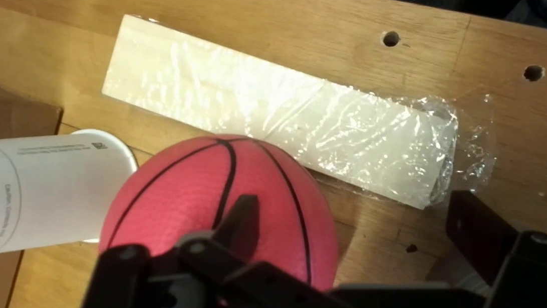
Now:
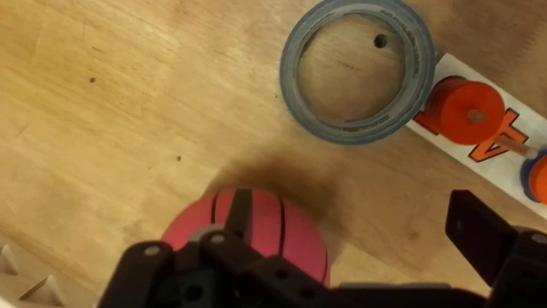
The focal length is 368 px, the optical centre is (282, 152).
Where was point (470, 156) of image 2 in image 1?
out of view
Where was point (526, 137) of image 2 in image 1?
out of view
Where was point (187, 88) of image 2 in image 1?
out of view
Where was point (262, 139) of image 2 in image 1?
out of view
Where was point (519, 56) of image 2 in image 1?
out of view
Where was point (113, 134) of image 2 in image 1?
out of view
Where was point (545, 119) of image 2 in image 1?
out of view
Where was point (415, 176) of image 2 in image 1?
out of view
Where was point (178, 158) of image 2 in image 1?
out of view
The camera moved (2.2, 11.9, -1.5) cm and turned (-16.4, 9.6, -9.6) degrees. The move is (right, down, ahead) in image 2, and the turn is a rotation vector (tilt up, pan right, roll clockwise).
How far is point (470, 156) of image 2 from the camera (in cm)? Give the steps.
Same point in image 1: out of view, so can't triangulate
Depth by eye ≈ 25.8 cm
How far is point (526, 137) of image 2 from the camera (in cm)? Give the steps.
Same point in image 1: out of view, so can't triangulate
Depth by eye ≈ 25.0 cm
